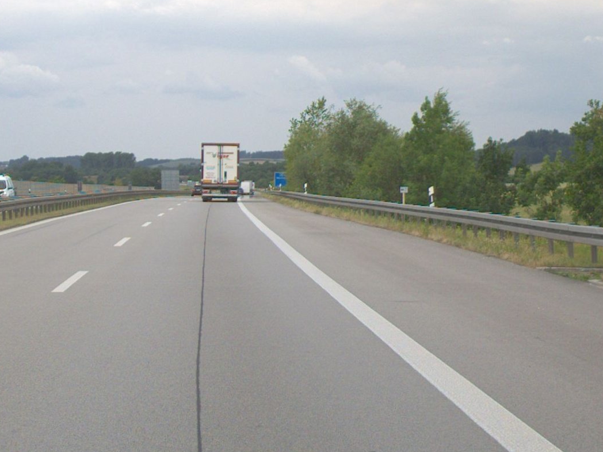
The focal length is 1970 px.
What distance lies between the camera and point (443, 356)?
16.9 m

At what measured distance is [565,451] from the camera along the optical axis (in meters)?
11.1

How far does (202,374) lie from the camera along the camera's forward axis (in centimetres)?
1498

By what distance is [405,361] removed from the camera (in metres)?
16.4

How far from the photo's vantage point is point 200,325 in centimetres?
1957

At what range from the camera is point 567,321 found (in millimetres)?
21215

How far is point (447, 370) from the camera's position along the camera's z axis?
15.7 metres
